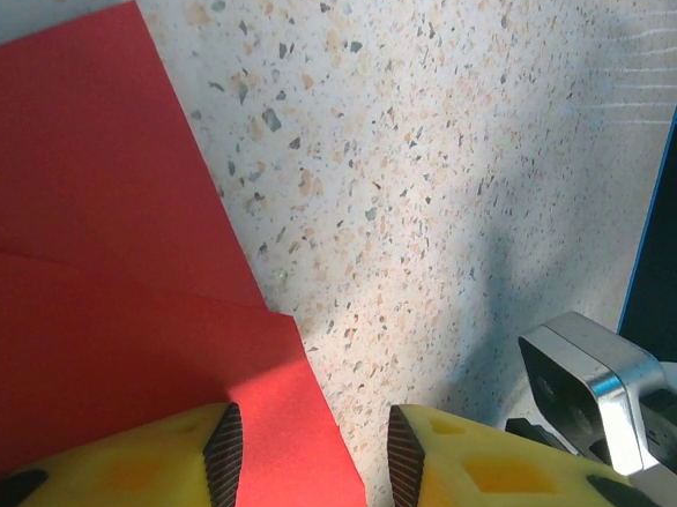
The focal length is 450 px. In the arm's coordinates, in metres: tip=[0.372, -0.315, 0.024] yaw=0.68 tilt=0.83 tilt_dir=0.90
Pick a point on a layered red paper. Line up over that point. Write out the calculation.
Layered red paper: pixel (69, 162)
Spot straight below the gripper: (274, 401)
Offset right in the picture ≈ -0.034 m
Offset up in the picture ≈ 0.055 m
Picture right, in the arm's axes = (cos(yaw), sin(yaw)) = (cos(0.68), sin(0.68)) = (0.778, 0.629)
Picture up, in the arm's axes = (-sin(yaw), cos(yaw)) = (-0.629, 0.778)
Move = offset right × picture right + offset up × picture up = -0.034 × (0.778, 0.629) + 0.055 × (-0.629, 0.778) = (-0.061, 0.021) m
Target = tip + move = (0.372, -0.315) + (-0.061, 0.021) = (0.311, -0.294) m
Length of the move = √((-0.061)² + 0.021²) = 0.065 m
Lined up to begin with (within 0.02 m)? 0.065 ≥ 0.02, so no
